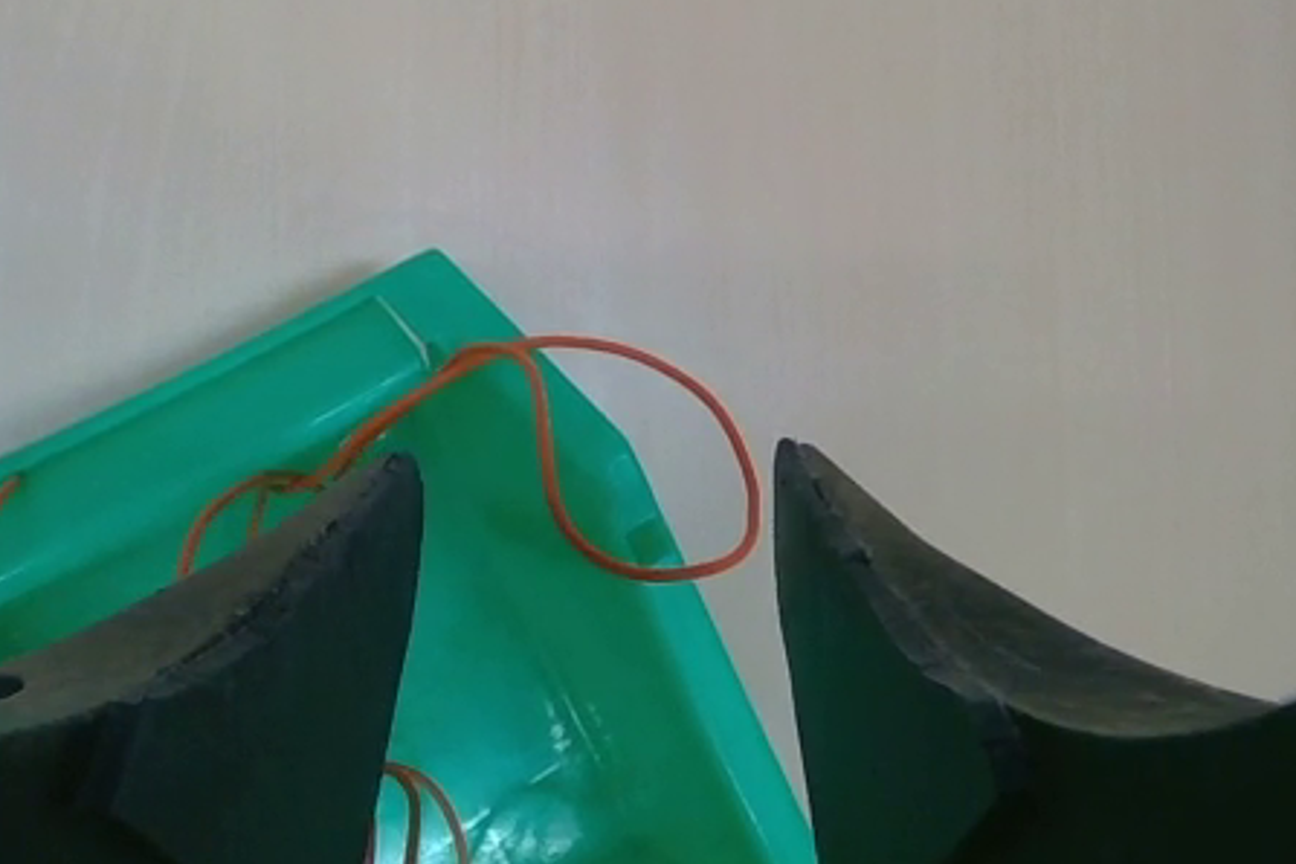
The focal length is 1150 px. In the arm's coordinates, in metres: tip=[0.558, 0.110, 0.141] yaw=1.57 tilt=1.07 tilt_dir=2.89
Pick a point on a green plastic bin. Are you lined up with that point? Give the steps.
Green plastic bin: at (572, 697)
Where the gripper would land if lowered straight down: (414, 486)
Gap right in the picture ≈ 0.034 m
Gap up in the picture ≈ -0.046 m
Picture right, in the arm's axes = (cos(yaw), sin(yaw)) = (cos(1.57), sin(1.57)) = (0.001, 1.000)
Picture up, in the arm's axes = (-sin(yaw), cos(yaw)) = (-1.000, 0.001)
Move = gap right × picture right + gap up × picture up = 0.034 × (0.001, 1.000) + (-0.046) × (-1.000, 0.001) = (0.046, 0.034) m
Target = tip + move = (0.558, 0.110) + (0.046, 0.034) = (0.604, 0.144) m
Distance to move = √(0.046² + 0.034²) = 0.057 m
Lined up (within 0.02 m)? 0.057 ≥ 0.02, so no
